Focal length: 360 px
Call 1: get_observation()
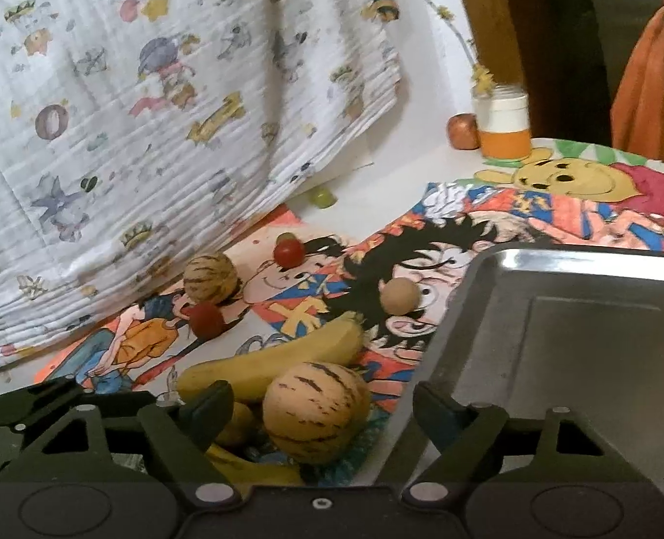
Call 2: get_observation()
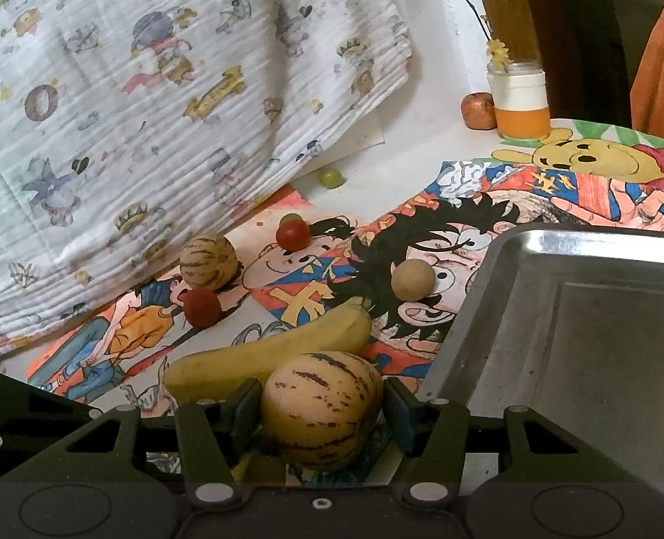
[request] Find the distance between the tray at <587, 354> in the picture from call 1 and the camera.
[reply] Roughly 6.8 inches
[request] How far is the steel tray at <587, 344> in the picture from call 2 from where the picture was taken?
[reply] Roughly 6.1 inches
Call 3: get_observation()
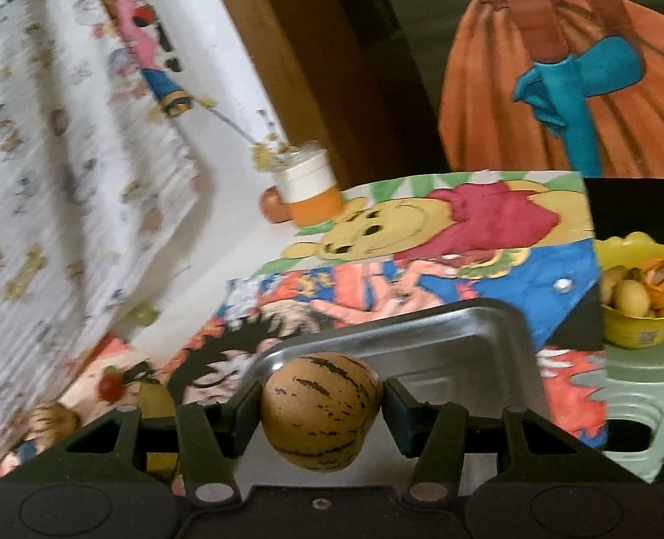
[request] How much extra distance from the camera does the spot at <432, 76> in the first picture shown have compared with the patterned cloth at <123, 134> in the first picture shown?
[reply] Roughly 9.6 inches
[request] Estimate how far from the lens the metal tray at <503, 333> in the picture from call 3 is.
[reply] Roughly 7.7 inches
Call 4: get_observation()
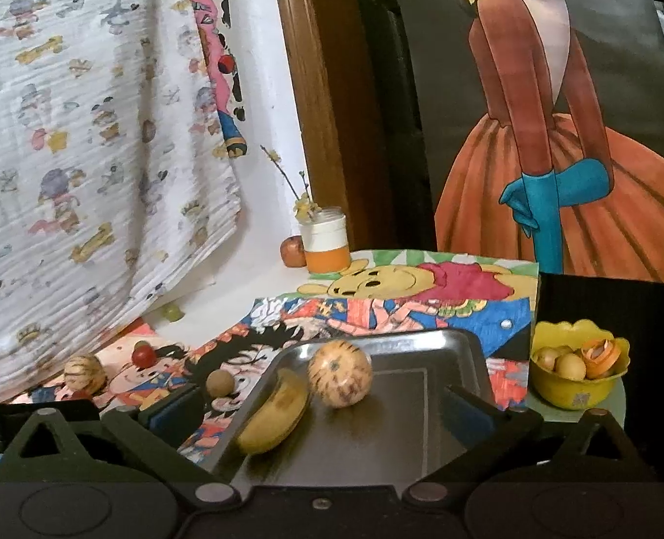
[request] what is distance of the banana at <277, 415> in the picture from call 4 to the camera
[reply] Roughly 10.0 inches
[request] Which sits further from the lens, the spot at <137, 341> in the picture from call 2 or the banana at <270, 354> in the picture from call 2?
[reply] The spot at <137, 341> in the picture from call 2
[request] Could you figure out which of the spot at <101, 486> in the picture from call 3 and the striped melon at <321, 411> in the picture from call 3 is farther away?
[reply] The striped melon at <321, 411> in the picture from call 3
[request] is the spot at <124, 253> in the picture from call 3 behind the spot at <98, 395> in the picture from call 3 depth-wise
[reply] Yes
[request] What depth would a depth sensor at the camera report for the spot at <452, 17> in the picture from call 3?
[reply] Roughly 19.3 inches
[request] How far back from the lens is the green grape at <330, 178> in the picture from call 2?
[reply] Roughly 17.1 inches
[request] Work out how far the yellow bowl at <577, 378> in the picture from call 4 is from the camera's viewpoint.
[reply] Roughly 19.2 inches
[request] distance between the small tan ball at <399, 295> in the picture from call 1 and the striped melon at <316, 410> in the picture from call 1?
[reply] Roughly 4.7 inches
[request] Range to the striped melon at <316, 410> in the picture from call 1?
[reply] Roughly 6.0 inches
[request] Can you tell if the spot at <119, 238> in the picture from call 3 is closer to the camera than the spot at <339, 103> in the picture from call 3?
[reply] Yes
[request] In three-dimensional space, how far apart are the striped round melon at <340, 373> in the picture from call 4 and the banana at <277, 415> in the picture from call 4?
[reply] Roughly 2.3 inches
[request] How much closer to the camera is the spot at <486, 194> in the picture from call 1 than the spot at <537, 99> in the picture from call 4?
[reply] 9.8 inches
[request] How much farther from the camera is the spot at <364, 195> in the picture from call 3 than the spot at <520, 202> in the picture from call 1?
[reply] 8.2 inches
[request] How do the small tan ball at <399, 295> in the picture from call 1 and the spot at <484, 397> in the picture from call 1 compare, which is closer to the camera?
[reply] The spot at <484, 397> in the picture from call 1
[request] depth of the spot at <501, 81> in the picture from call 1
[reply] Roughly 18.8 inches
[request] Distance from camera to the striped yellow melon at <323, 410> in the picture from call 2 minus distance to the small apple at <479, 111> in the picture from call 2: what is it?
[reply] Roughly -14.4 inches
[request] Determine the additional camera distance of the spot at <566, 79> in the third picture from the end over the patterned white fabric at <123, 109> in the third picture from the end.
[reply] Roughly 7.6 inches
